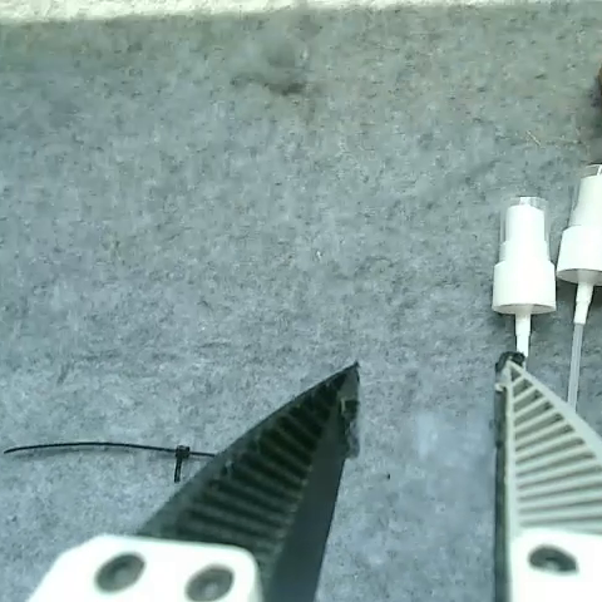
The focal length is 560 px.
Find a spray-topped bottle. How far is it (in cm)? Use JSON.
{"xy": [523, 291], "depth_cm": 20.0}
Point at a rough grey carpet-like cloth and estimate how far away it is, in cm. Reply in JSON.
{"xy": [233, 206], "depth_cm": 23.8}
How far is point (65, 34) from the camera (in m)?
0.258
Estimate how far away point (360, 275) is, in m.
0.228
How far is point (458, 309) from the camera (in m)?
0.222
